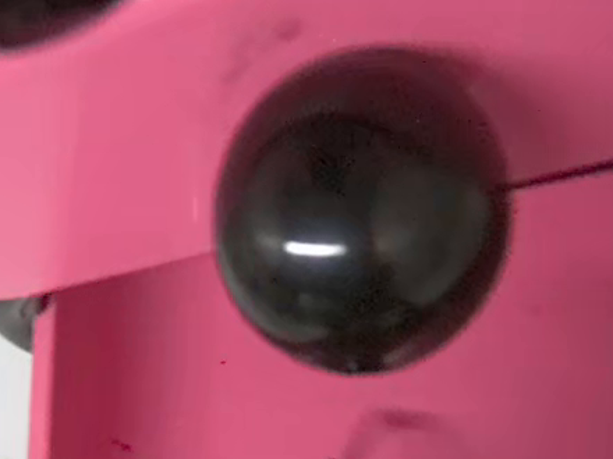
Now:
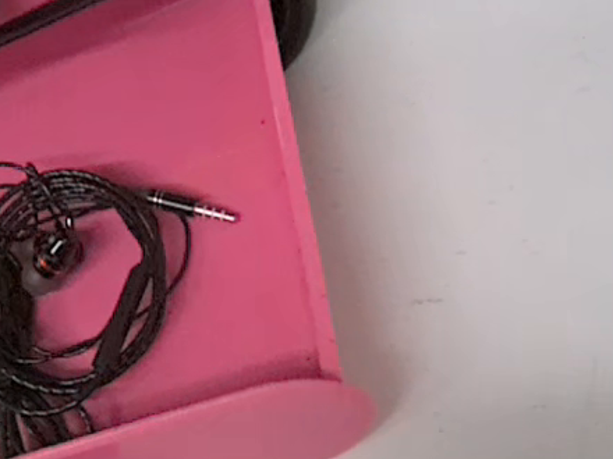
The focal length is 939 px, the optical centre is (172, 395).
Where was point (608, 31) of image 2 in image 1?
out of view
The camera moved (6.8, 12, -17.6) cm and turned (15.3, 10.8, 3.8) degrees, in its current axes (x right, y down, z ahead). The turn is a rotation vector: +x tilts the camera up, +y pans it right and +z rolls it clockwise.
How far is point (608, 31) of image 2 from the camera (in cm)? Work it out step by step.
Match in image 1: out of view, so can't triangulate
Depth by eye ≈ 29.2 cm
